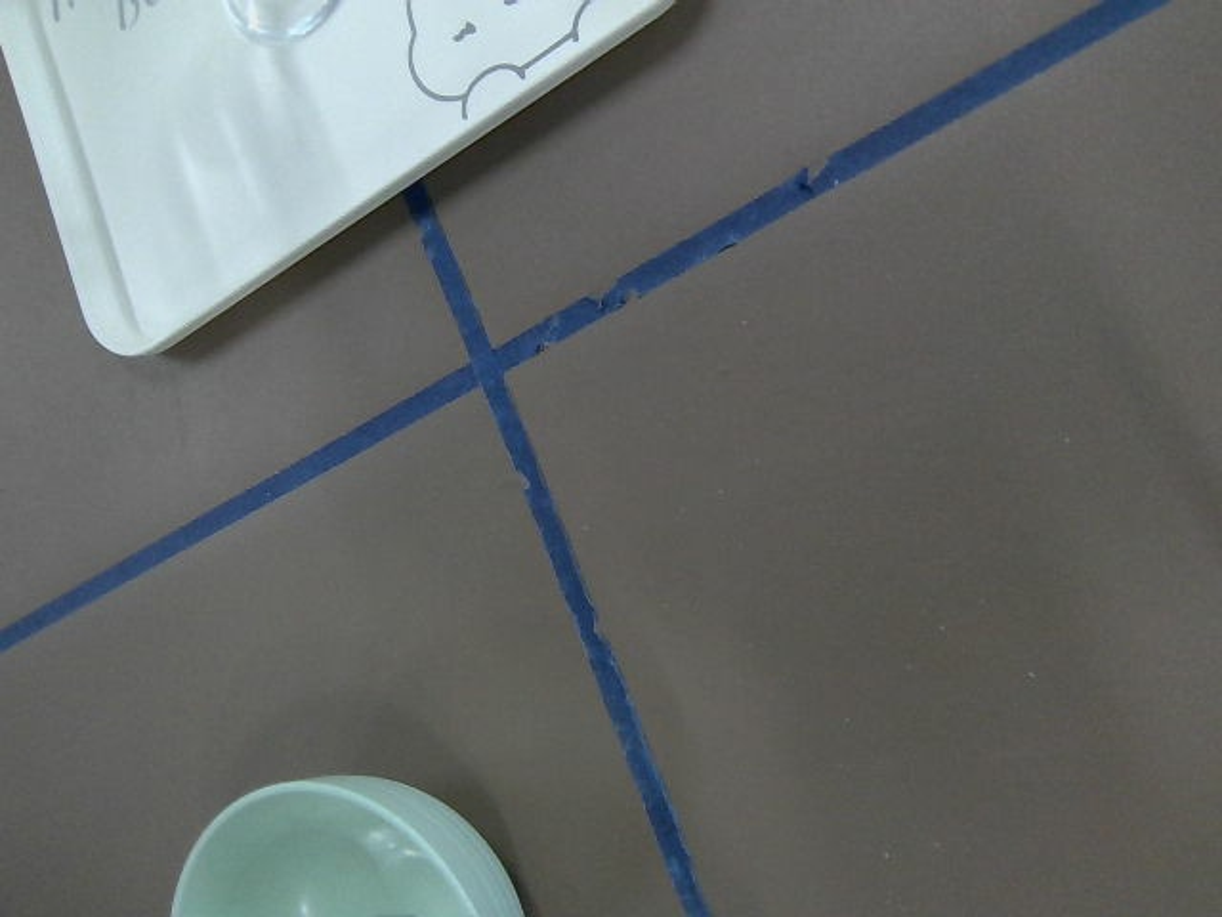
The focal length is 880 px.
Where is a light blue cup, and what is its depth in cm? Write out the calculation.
Pixel: (329, 845)
Opposite edges: (195, 846), (485, 846)
Size in the image = 485 − 195 = 290 px
Real size ≈ 10.4 cm
Distance = focal length × real size / size in the image = 880 × 10.4 / 290 = 31.6 cm
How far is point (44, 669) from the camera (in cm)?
41.7
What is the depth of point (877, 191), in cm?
27.6
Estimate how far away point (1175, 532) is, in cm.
24.5
